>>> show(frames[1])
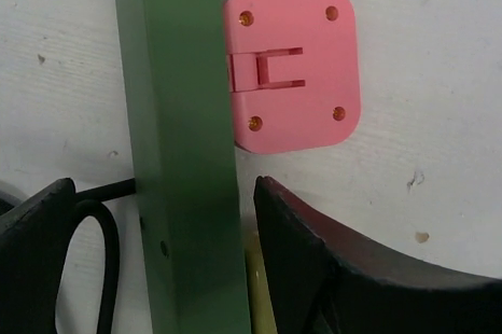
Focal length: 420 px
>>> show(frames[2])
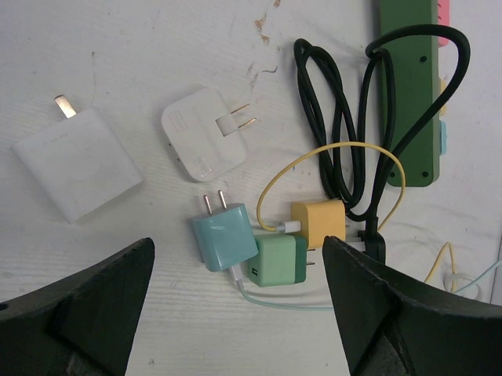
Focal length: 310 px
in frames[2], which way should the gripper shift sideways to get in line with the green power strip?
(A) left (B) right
(B)
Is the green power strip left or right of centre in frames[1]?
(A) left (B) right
(A)
